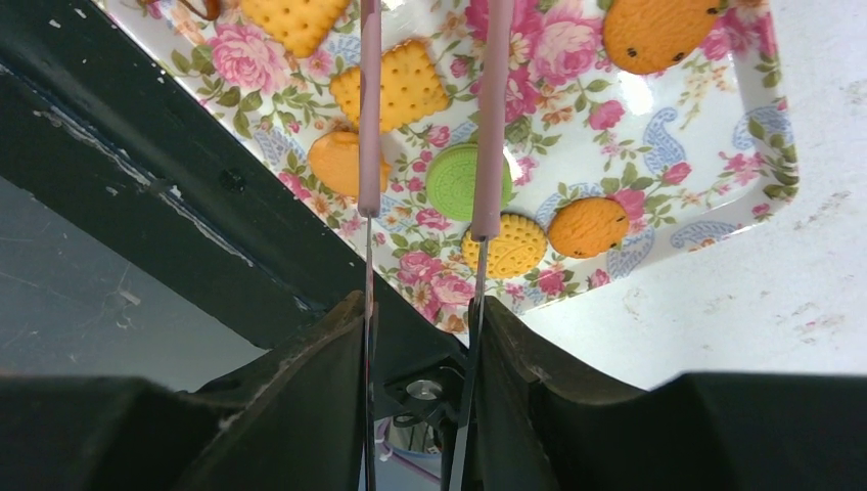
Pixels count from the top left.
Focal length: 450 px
<question>If a vertical line is drawn on the image halfway between the orange round cookie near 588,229 and the green round, is the orange round cookie to its right or left?</question>
<answer>Right</answer>
<question>If motion from the orange round cookie's position to the green round's position continued one more equal step, would it end up to the right or left of the green round?</question>
<answer>Left</answer>
<question>Which side of the tray near 670,140 would you tap to send it away from the middle of the picture, right or left?</question>
<answer>Left</answer>
